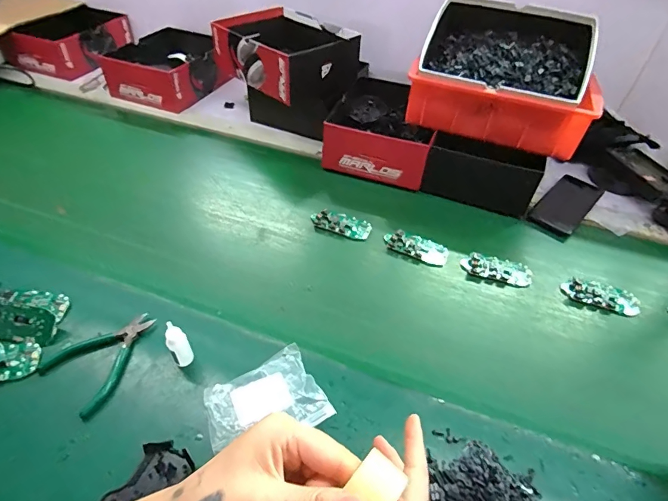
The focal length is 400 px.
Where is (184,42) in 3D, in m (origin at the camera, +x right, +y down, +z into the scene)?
(-0.379, -0.528, 1.022)

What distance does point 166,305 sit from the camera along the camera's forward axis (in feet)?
1.74

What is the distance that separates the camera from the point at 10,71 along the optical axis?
36.14 inches

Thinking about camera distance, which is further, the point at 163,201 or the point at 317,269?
the point at 163,201

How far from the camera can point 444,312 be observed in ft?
1.83

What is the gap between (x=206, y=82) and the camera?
3.121ft

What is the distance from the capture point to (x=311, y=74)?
76.9cm

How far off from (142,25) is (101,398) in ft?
3.99

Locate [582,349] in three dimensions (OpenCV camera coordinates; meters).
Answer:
(0.323, 0.129, 0.530)

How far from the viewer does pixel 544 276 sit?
2.022 feet

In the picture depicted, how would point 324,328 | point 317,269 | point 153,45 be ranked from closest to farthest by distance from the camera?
1. point 324,328
2. point 317,269
3. point 153,45

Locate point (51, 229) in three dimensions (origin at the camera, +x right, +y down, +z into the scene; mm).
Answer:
(-439, -33, 620)

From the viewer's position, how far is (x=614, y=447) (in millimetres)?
435

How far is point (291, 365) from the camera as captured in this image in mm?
453

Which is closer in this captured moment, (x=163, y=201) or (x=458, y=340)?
(x=458, y=340)

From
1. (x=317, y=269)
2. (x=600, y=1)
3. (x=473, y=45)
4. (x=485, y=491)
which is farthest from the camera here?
(x=600, y=1)

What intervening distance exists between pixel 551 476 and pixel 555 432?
5.0cm

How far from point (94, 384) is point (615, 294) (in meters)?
0.69

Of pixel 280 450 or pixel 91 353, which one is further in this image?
pixel 91 353

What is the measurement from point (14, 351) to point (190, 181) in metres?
0.38

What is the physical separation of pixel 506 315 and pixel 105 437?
1.669ft

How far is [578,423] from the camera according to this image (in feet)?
1.49

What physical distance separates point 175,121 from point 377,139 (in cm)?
45.8
